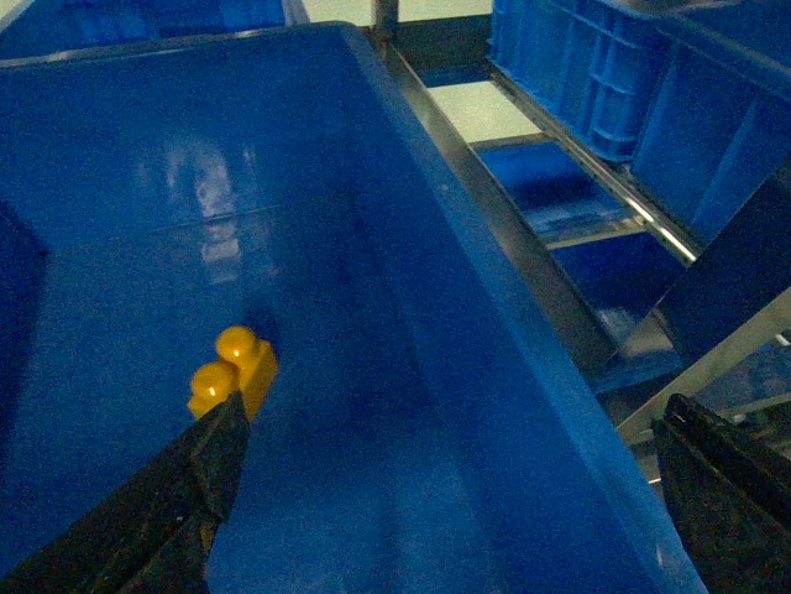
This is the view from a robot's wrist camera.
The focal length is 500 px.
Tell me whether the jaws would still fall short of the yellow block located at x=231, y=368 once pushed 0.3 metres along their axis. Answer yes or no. no
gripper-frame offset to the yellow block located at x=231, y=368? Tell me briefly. Shift 0.123 metres left, 0.135 metres down and 0.193 metres forward.
